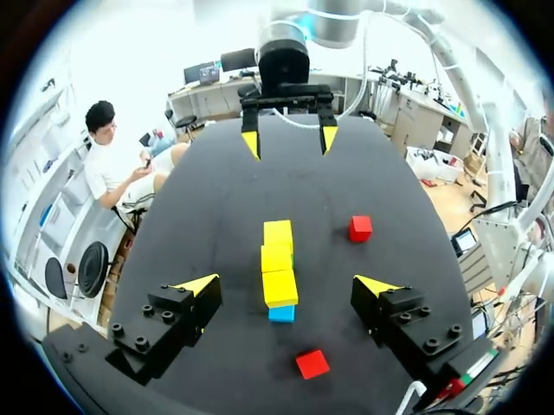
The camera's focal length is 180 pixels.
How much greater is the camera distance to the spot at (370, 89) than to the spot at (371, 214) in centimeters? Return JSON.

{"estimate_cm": 169.3}

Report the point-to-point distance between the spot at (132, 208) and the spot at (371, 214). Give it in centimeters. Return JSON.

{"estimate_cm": 127.1}

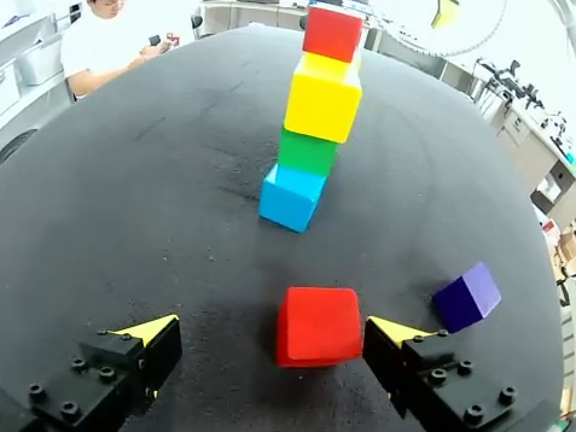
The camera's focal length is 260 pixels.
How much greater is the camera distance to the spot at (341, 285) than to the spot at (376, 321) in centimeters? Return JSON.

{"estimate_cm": 4.0}

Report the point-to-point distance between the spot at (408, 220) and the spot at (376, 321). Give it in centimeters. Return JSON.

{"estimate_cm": 10.8}

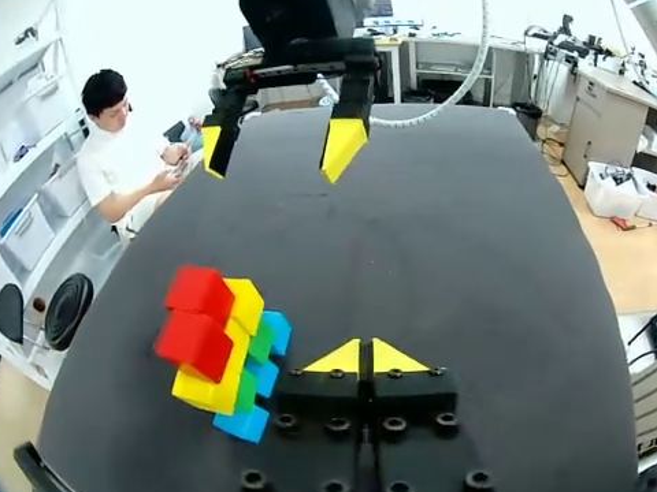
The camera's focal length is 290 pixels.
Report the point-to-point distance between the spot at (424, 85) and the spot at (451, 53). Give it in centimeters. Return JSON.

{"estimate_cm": 42.8}

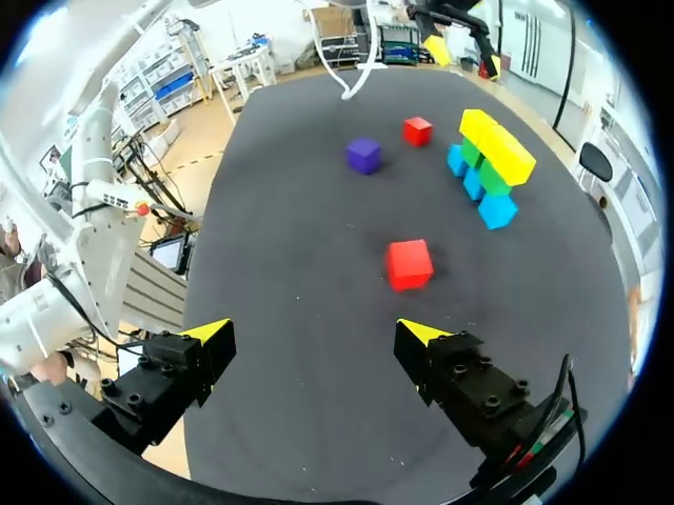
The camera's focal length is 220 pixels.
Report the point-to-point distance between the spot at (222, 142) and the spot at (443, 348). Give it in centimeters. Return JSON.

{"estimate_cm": 235.3}

